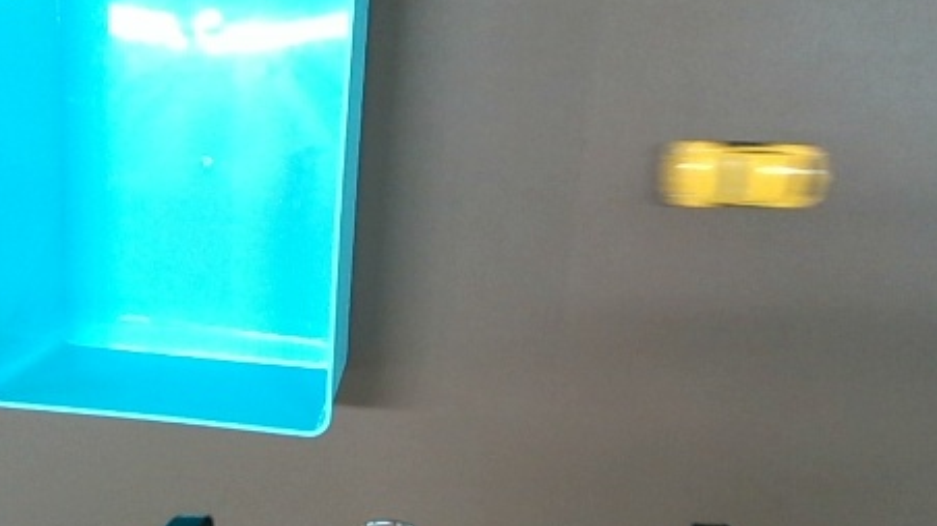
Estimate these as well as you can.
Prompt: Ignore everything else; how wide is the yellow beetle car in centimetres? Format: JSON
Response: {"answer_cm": 4.5}

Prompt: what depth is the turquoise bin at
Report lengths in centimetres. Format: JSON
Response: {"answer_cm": 57.4}

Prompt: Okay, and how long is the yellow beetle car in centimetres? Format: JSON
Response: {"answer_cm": 12.7}

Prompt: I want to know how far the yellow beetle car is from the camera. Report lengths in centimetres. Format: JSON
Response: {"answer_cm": 58.0}

